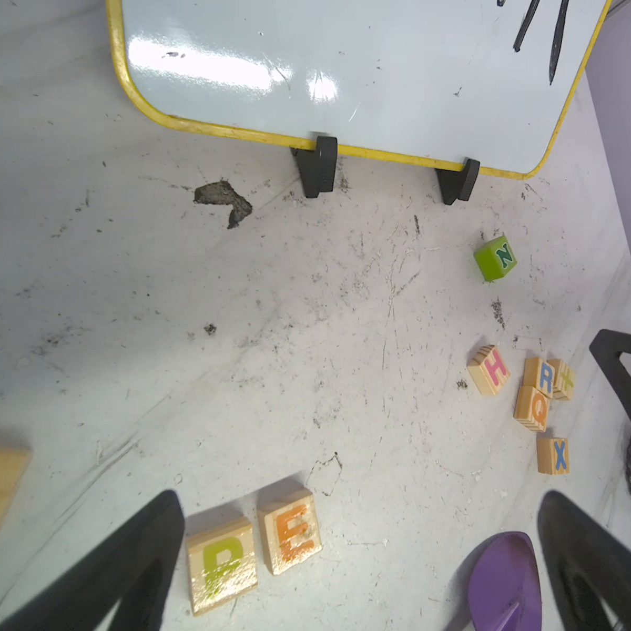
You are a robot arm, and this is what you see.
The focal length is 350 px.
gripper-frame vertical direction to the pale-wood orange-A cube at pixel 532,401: Down
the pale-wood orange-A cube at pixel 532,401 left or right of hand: Right
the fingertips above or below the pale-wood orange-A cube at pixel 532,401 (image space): Below
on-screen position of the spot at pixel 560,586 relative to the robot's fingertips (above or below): Below
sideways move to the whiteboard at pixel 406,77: Right by 1.1 inches
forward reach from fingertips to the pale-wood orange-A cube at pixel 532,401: 7.7 inches
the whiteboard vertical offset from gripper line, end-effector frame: Up by 4.4 inches
